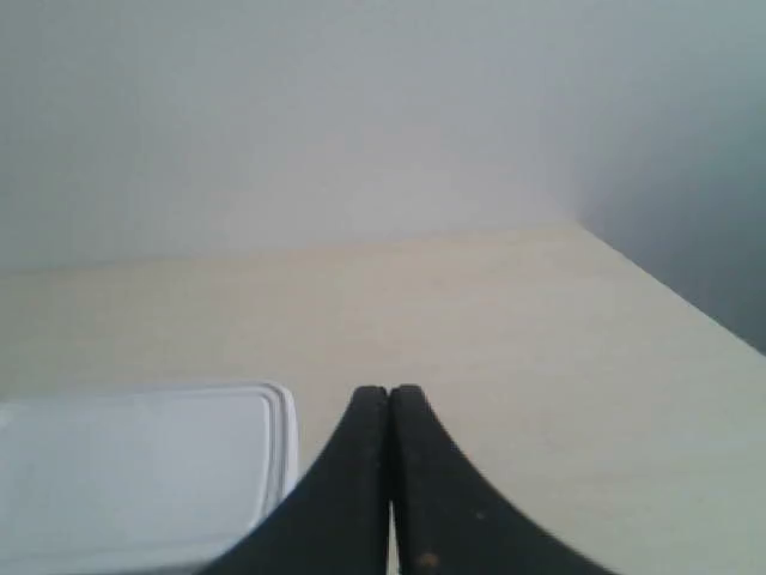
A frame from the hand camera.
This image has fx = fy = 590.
Relative to the gripper, how far over to the left or right is the white box located at x=132, y=473?
left by 16.6 cm
Is the white box located at x=132, y=473 beyond where the jaws end up after a 46 cm advance along their pointing direction? Yes or no?
no
